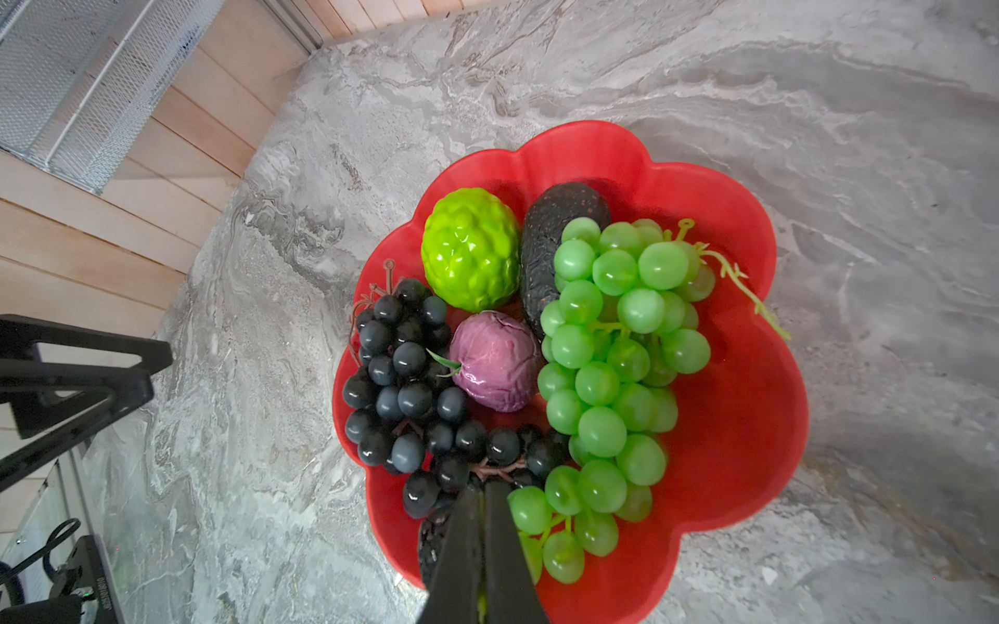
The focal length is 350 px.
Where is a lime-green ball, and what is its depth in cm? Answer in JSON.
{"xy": [470, 250], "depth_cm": 19.7}
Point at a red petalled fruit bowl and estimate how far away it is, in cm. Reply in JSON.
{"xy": [737, 438], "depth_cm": 14.1}
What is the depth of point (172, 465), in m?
0.39
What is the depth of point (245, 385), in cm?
37.5
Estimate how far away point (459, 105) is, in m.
0.36
